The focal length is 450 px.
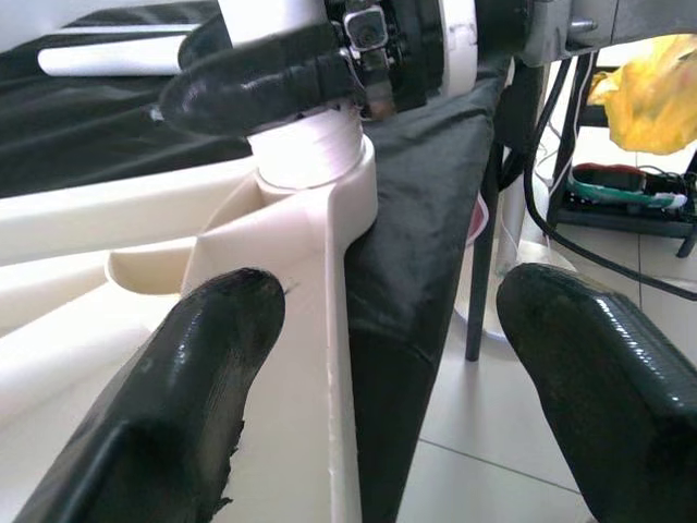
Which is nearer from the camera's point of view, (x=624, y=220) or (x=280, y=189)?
(x=280, y=189)

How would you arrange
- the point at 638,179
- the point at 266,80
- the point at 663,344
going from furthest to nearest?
the point at 638,179, the point at 266,80, the point at 663,344

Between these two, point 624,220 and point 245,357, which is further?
point 624,220

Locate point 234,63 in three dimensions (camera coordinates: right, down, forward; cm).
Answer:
(-3.7, -6.2, 13.7)

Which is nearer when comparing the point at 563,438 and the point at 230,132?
the point at 563,438

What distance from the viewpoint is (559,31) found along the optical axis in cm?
16.3

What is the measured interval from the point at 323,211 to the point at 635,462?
0.13 m

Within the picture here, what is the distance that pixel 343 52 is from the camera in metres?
0.14

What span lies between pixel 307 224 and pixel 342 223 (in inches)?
0.69

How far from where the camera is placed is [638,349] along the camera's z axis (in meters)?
0.06

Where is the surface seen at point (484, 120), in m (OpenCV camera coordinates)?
(0.086, -0.092, 0.288)

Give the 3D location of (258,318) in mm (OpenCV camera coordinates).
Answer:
(-19, 11, 88)

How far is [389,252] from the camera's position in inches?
8.13

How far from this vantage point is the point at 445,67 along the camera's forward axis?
15.5 centimetres

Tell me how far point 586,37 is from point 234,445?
0.18m

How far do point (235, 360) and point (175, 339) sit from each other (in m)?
0.01

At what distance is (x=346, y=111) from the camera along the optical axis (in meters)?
0.16

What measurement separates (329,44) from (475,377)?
0.84 metres

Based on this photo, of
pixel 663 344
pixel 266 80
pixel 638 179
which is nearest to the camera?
pixel 663 344

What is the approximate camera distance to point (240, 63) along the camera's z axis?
13.6 cm

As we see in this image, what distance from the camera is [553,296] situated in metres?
0.08

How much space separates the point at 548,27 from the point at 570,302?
131mm

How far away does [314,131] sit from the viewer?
0.517 feet
